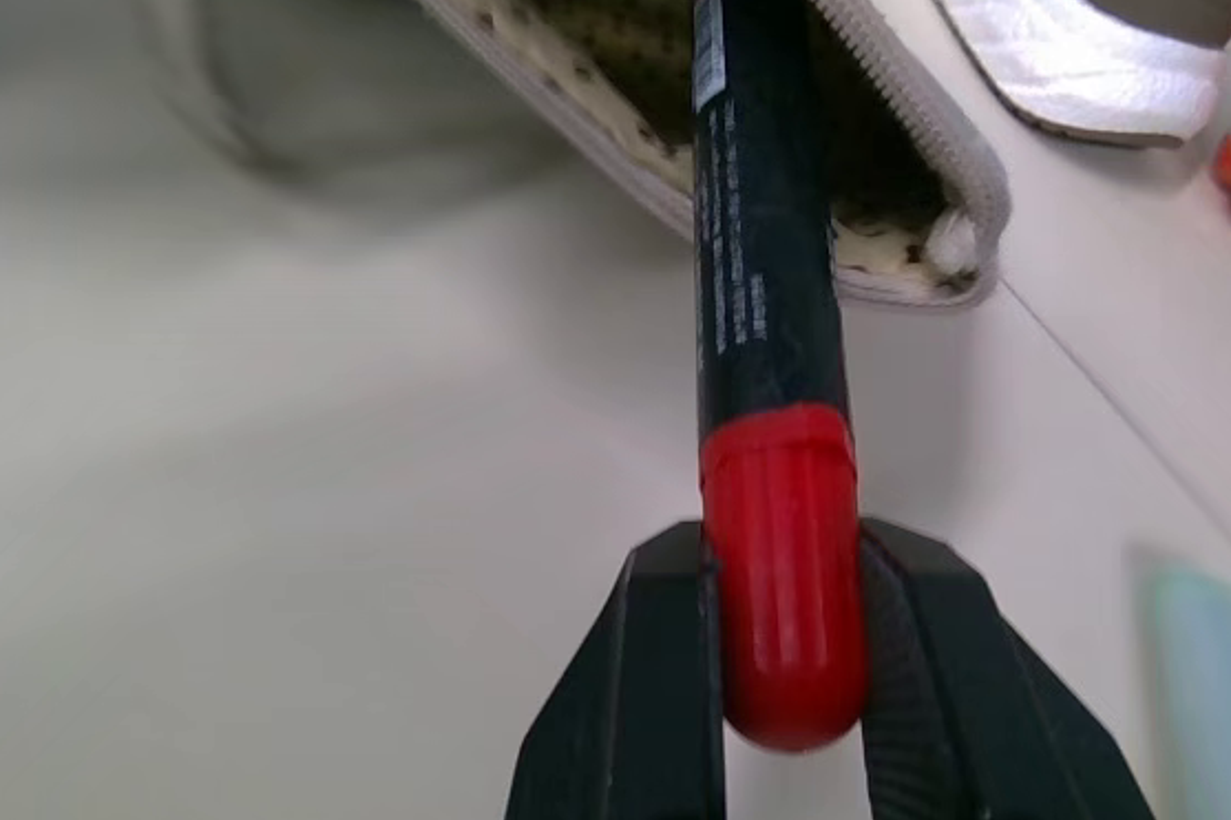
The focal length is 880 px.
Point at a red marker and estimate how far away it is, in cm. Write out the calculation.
Position in the image: (776, 440)
Opposite edges: (701, 356), (840, 348)
Size in pixels = sqrt((840 - 701)**2 + (356 - 348)**2) = 139 px
Physical size ~ 1.6 cm
Distance = focal length * physical size / size in pixels = 880 * 1.6 / 139 = 10.1 cm
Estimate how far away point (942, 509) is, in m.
0.199
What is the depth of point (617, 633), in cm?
7.3
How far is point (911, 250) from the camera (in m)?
0.134
